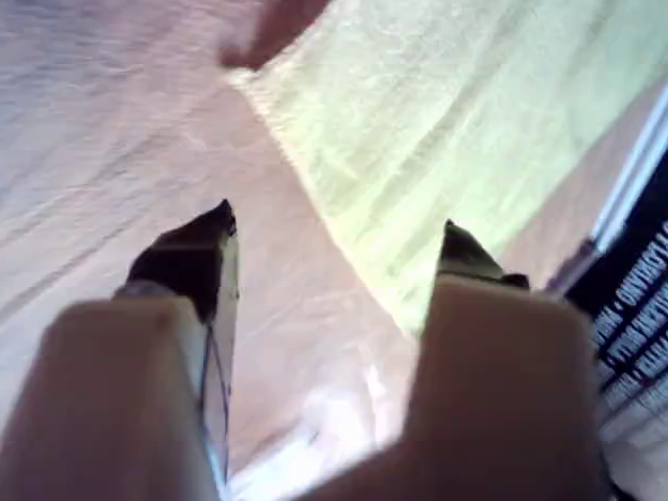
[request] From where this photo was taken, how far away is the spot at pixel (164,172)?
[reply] It's roughly 5.0in from the lens.
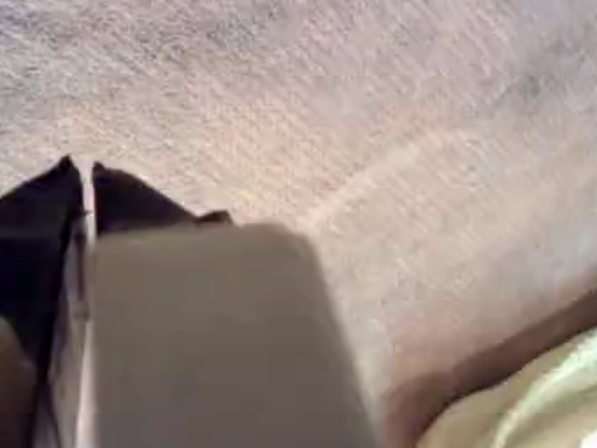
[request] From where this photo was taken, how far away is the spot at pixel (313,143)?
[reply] It's roughly 4.9in from the lens.
